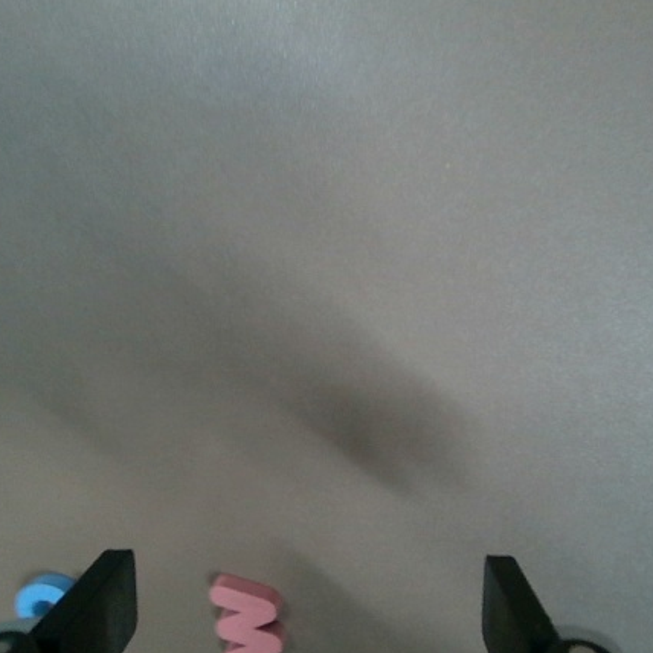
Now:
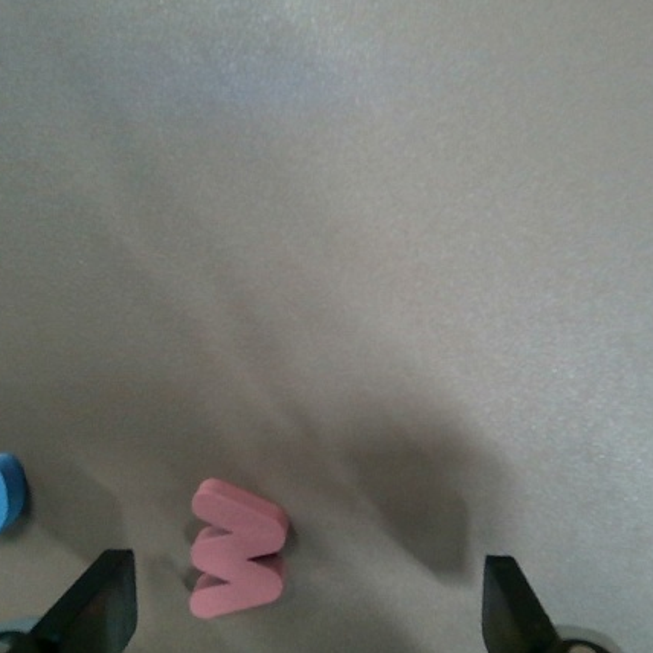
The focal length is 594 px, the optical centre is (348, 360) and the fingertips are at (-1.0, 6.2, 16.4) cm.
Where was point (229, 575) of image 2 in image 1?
[243, 640]
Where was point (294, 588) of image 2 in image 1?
[293, 642]
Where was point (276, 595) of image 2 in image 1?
[279, 651]
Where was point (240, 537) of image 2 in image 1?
[247, 615]
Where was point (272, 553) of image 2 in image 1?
[270, 622]
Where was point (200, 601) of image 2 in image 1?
out of view
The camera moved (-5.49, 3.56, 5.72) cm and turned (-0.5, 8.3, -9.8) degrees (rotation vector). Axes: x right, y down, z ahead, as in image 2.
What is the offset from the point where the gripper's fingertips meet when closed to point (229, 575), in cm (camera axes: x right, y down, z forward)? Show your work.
Match in image 1: (243, 640)
Lens distortion: small
Without the rotation = (243, 640) rotated by (0.5, -8.3, 9.8) degrees = (104, 615)
Shift in x = 104 - 229 = -125 px
Pixels from centre = 104 - 348 = -244 px
Depth = (focal length * move right - pixels from centre * move ahead) / shift = (594 * (-5.49) - (-244) * 5.72) / (-125) = (-3261.06 - (-1395.68)) / (-125) = -1865.38 / (-125) = 14.9 cm
Right of the camera = (x - centre x) * depth / focal length = (229 - 348) * 14.9 / 594 = -3.0 cm
Down from the camera = (y - centre y) * depth / focal length = (575 - 360) * 14.9 / 594 = 5.4 cm
From the fingertips = (right, down, depth) - fingertips = (-3.0, 5.4, 14.9) - (-1.0, 6.2, 16.4) = (-2.0, -0.8, -1.5) cm
Would the fingertips close on that exact spot? yes
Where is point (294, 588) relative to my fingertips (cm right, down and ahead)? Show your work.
Match in image 1: (293, 642)
Lens distortion: small
Without the rotation = (293, 642) rotated by (0.5, -8.3, 9.8) degrees = (157, 623)
Shift in x = 157 - 294 = -137 px
Pixels from centre = 157 - 348 = -191 px
Depth = (focal length * move right - pixels from centre * move ahead) / shift = (594 * (-5.49) - (-191) * 5.72) / (-137) = (-3261.06 - (-1092.52)) / (-137) = -2168.54 / (-137) = 15.8 cm
Right of the camera = (x - centre x) * depth / focal length = (294 - 348) * 15.8 / 594 = -1.4 cm
Down from the camera = (y - centre y) * depth / focal length = (588 - 360) * 15.8 / 594 = 6.1 cm
From the fingertips = (right, down, depth) - fingertips = (-1.4, 6.1, 15.8) - (-1.0, 6.2, 16.4) = (-0.4, -0.1, -0.6) cm
Would the fingertips close on that exact spot? yes
